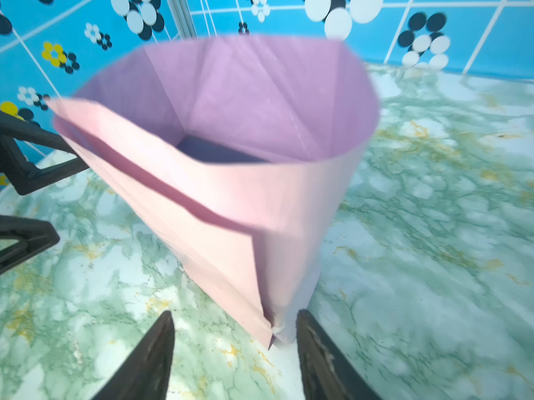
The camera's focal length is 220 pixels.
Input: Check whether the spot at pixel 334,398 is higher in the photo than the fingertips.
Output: no
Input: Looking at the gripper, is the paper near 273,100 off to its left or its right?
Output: right
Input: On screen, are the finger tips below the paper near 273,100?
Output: yes
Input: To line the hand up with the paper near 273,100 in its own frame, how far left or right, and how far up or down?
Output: 2.5 cm to the right; 7.4 cm up
